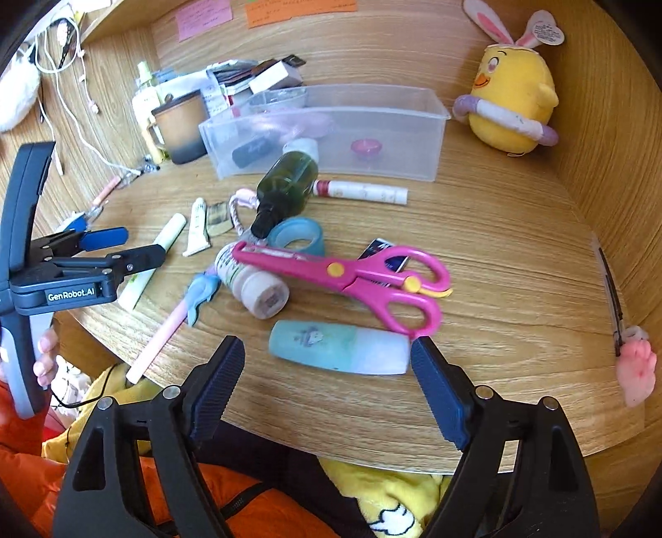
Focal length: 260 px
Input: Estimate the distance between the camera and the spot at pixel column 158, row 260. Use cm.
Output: 17.3 centimeters from the camera.
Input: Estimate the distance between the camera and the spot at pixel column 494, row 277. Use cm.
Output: 15.0 centimeters from the camera.
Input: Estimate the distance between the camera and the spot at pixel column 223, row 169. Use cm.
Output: 27.4 centimeters from the camera.
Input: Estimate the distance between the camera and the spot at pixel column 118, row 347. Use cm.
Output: 14.3 centimeters from the camera.
